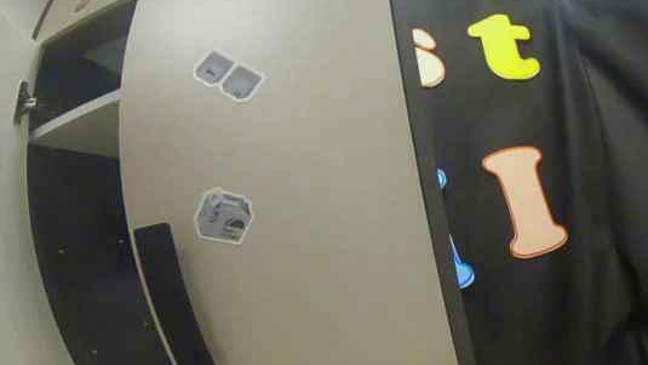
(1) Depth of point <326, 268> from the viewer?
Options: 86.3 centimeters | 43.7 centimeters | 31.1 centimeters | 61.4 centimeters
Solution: 31.1 centimeters
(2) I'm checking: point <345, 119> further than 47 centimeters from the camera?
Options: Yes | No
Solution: No
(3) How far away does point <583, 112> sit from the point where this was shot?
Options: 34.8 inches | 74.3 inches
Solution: 34.8 inches
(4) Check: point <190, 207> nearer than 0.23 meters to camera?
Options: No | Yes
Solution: No
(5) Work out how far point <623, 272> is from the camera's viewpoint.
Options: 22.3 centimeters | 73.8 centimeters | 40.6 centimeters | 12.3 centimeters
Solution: 73.8 centimeters
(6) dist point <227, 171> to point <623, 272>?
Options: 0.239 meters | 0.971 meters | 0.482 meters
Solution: 0.971 meters
